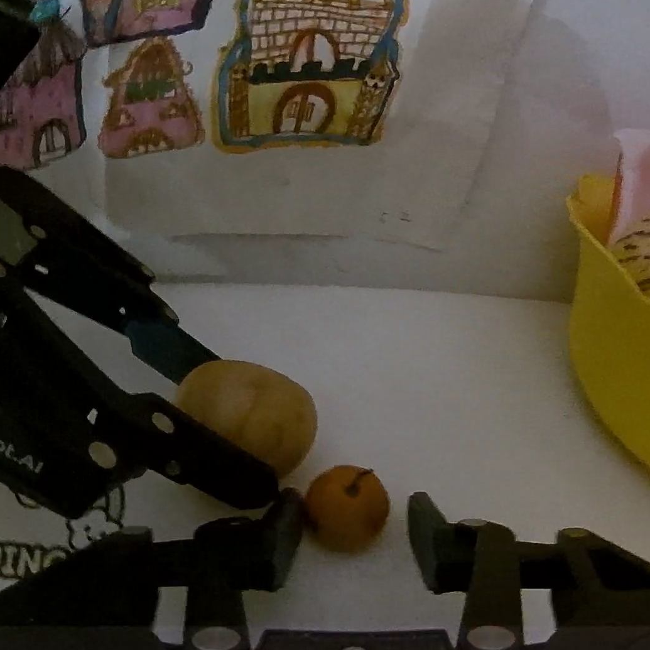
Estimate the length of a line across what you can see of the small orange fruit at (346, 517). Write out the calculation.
Real size ≈ 3.1 cm
Opposite edges: (346, 465), (346, 553)
Size in pixels = 553 - 465 = 88 px
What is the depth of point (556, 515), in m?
0.184
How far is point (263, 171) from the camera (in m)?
0.204
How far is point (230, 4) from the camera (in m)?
0.139
